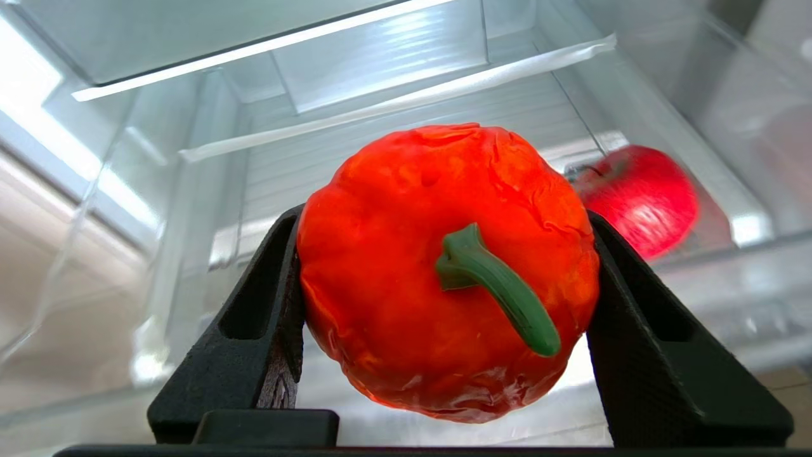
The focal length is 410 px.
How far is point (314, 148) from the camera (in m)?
0.460
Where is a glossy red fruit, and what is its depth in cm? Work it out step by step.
Location: (641, 197)
Endpoints: (601, 158), (687, 235)
Span in the image = √((687 − 601)² + (235 − 158)²) = 115 px
True span ≈ 8.0 cm
Depth = focal length × true span / span in the image = 410 × 8.0 / 115 = 28.5 cm
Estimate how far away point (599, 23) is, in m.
0.454
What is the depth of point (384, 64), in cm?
50.5
